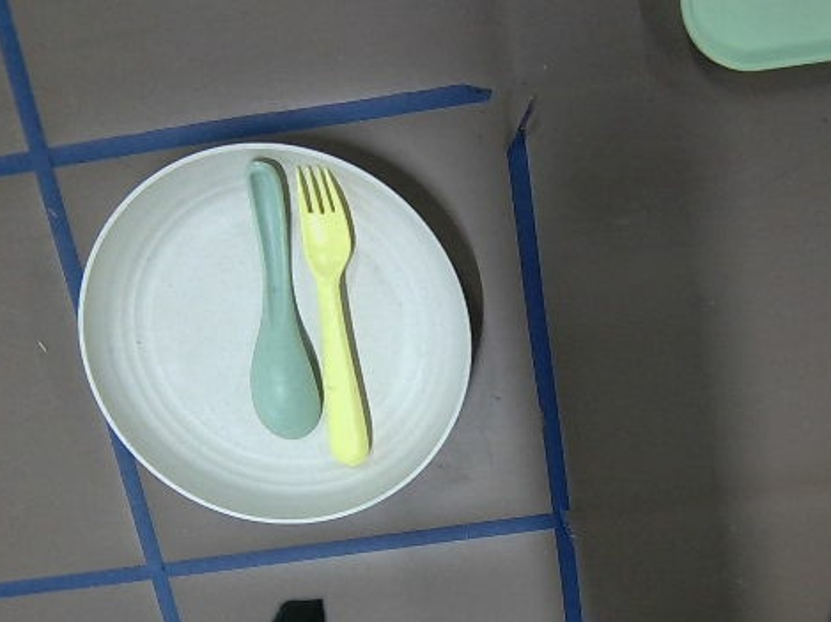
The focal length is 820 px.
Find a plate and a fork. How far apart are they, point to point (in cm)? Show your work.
Plate: pixel (170, 302), depth ≈ 44.1 cm
Fork: pixel (328, 240), depth ≈ 42.0 cm
Difference in the image plane ≈ 9.4 cm
Depth difference = 44.1 - 42.0 = 2.1 cm
Straight-line distance = sqrt(difference in the image plane^2 + depth difference^2) = sqrt(9.4^2 + 2.1^2) = 9.6 cm
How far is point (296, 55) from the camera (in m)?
0.409
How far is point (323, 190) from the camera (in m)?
0.412
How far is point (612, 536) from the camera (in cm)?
47.9
